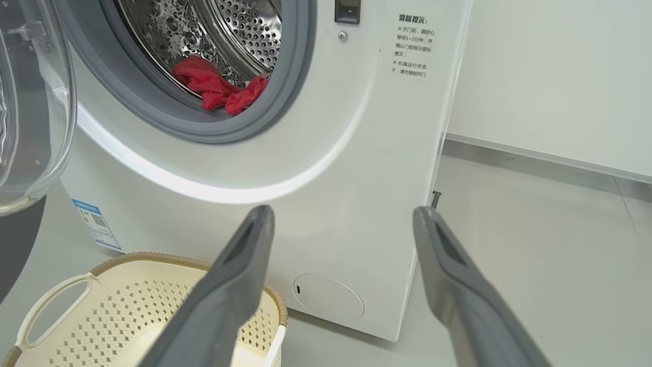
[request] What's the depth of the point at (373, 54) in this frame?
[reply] about 288mm
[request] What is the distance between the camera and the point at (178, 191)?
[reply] about 469mm
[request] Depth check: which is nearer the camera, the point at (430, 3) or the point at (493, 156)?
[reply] the point at (430, 3)
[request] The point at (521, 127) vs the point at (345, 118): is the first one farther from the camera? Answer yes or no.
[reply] yes
